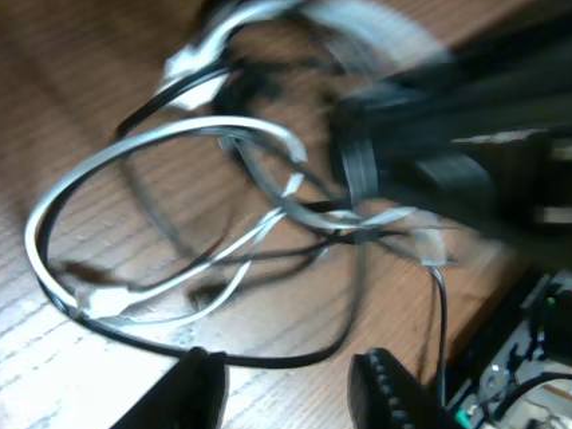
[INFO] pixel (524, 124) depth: 0.09 m
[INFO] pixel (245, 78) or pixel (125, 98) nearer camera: pixel (125, 98)
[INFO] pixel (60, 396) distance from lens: 0.19 m
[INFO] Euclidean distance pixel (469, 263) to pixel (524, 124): 0.28 m
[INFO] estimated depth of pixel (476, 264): 0.36 m
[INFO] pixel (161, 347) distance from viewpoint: 0.21 m
